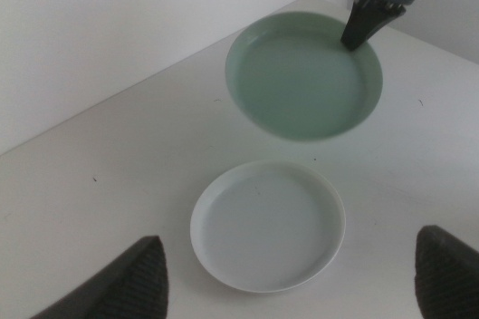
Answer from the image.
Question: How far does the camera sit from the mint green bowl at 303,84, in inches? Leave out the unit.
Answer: 18.6

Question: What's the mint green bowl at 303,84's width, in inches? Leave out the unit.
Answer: 6.9

